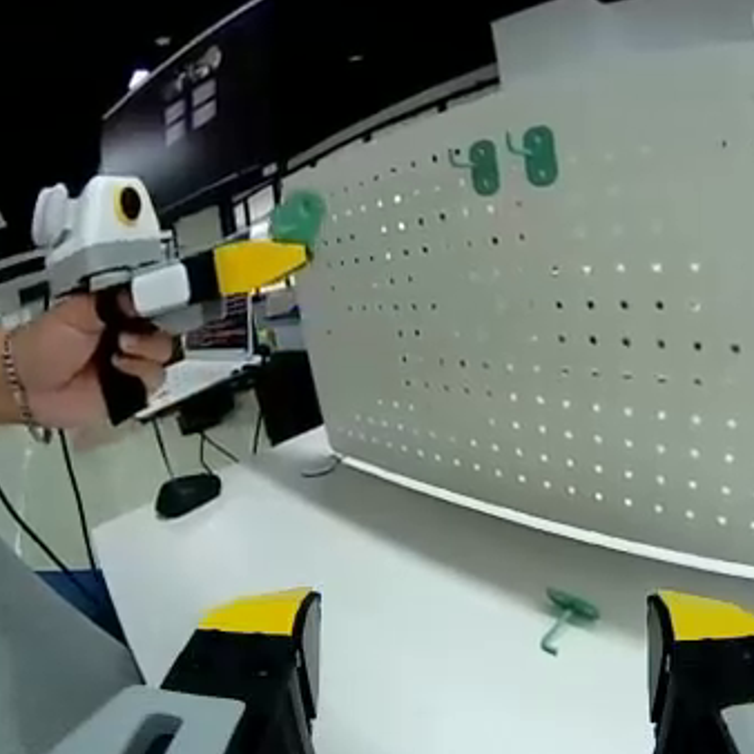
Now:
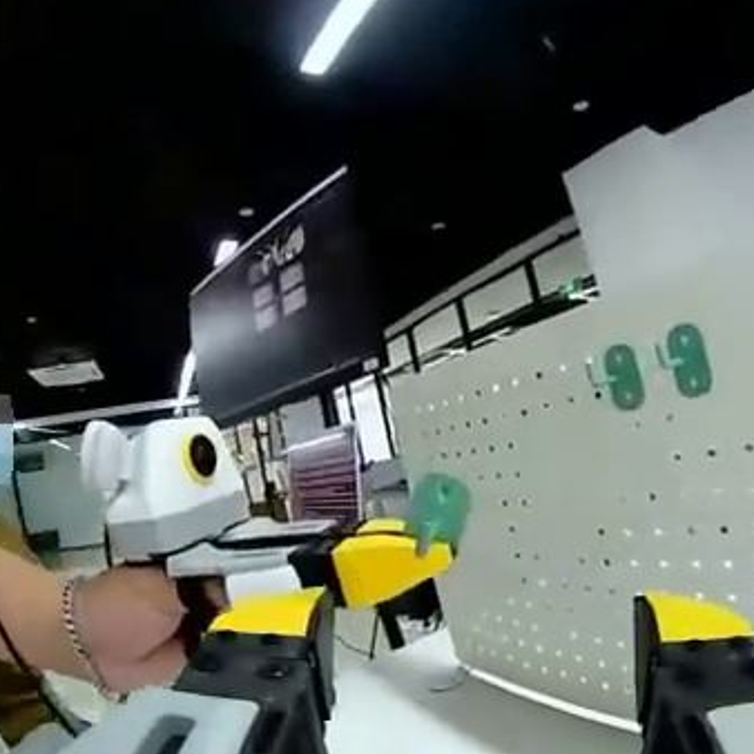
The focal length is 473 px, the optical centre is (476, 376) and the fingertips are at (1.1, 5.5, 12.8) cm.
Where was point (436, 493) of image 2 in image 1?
[299, 208]
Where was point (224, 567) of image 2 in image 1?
[133, 275]
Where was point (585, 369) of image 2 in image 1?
[452, 160]
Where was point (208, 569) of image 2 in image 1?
[122, 280]
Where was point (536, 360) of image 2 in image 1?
[411, 152]
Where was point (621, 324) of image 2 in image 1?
[486, 124]
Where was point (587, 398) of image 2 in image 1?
[452, 185]
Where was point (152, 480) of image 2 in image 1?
[89, 223]
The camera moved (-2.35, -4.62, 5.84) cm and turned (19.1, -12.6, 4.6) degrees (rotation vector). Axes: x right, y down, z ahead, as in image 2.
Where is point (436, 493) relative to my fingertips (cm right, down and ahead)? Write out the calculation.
In image 1: (299, 208)
Lens distortion: too large to triangulate
Depth ~ 20.0 cm
Right of the camera ~ -1.7 cm
Down from the camera ~ 5.1 cm
Offset = (right, down, depth) - fingertips = (-1.7, 5.1, 20.0) - (1.1, 5.5, 12.8) = (-2.8, -0.4, 7.2) cm
Would the fingertips close on that exact spot? no
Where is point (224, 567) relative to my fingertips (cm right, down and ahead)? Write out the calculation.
In image 1: (133, 275)
Lens distortion: too large to triangulate
Depth ~ 17.8 cm
Right of the camera ~ -11.3 cm
Down from the camera ~ 8.6 cm
Offset = (right, down, depth) - fingertips = (-11.3, 8.6, 17.8) - (1.1, 5.5, 12.8) = (-12.4, 3.1, 5.0) cm
Would the fingertips close on that exact spot? no
